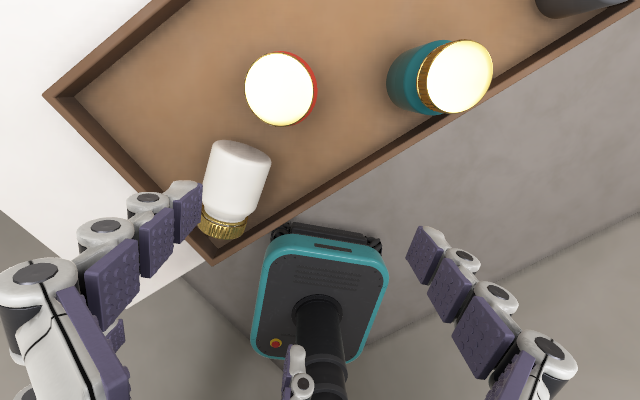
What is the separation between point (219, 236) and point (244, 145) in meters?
0.093

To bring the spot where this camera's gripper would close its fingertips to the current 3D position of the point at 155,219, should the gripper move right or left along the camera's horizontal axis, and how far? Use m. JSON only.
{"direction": "left", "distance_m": 0.056}

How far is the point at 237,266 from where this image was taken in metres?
1.226

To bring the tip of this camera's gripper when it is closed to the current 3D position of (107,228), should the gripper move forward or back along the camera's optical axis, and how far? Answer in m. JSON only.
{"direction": "back", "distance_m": 0.062}

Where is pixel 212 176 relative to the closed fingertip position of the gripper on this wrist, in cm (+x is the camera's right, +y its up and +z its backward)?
(-9.2, 3.4, -9.5)

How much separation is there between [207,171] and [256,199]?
2.02 inches

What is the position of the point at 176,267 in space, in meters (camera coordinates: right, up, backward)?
(-0.182, -0.085, -0.345)

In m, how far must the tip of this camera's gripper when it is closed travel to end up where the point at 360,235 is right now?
1.011

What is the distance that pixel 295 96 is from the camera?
18.7 cm

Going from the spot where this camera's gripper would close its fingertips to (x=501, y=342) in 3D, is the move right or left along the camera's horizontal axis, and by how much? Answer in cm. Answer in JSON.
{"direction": "right", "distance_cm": 6.3}

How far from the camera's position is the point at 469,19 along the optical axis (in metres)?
0.252

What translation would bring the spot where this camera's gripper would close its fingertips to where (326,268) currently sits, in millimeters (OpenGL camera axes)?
(28, -231, -819)

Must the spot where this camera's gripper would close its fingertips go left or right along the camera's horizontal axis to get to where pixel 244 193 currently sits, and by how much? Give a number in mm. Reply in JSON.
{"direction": "left", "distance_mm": 65}

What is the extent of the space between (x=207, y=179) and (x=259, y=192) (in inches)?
1.90

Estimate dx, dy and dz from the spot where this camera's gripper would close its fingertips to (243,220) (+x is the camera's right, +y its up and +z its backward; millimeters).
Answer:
(-74, -9, -131)

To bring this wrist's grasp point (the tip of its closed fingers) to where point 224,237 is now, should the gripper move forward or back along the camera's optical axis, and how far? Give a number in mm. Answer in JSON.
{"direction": "forward", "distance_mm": 120}

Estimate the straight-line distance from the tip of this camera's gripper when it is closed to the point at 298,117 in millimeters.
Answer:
84

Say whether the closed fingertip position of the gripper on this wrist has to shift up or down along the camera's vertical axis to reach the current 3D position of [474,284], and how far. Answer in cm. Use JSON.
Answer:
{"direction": "down", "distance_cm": 2.2}

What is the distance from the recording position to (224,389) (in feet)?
3.642

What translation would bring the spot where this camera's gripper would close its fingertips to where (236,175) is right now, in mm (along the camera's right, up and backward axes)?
(-69, 34, -90)
